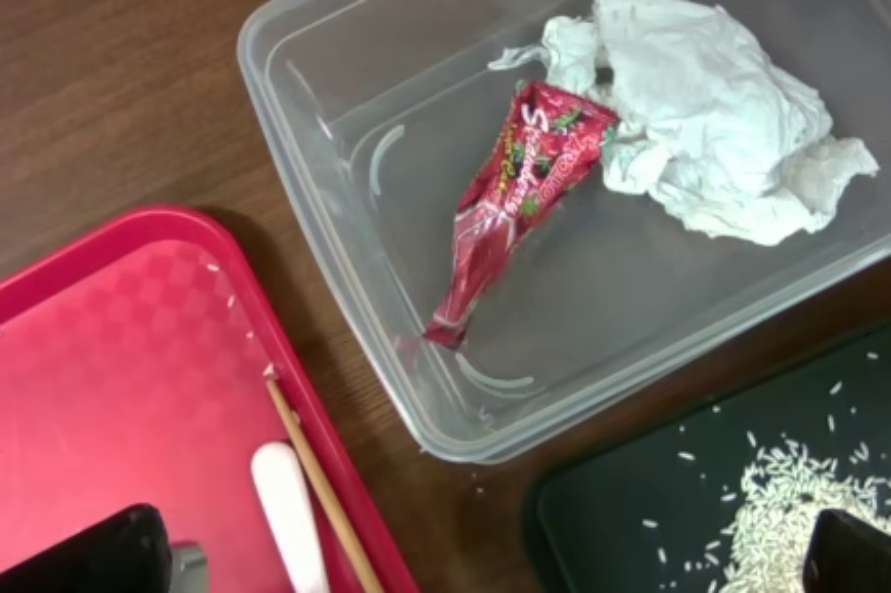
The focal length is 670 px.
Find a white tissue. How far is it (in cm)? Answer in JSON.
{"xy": [723, 146], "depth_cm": 27.5}
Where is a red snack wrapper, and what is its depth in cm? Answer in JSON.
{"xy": [559, 126], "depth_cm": 31.6}
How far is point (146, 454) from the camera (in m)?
0.32
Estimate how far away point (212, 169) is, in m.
0.35
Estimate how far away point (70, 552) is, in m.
0.07
